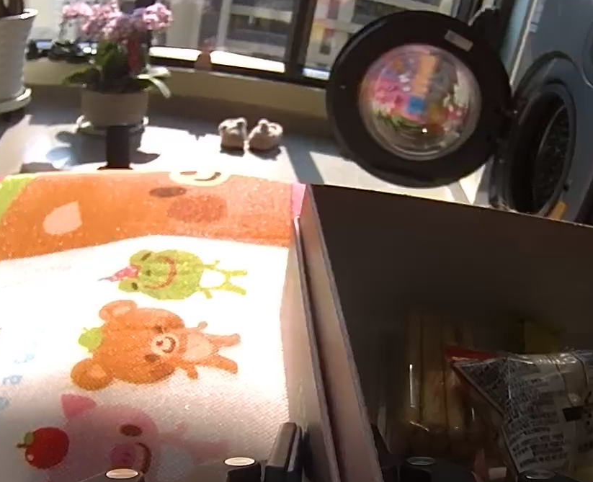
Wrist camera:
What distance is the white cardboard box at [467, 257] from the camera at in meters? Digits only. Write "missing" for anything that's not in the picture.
0.24
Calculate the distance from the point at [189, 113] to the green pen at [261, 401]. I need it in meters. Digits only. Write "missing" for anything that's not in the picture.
missing
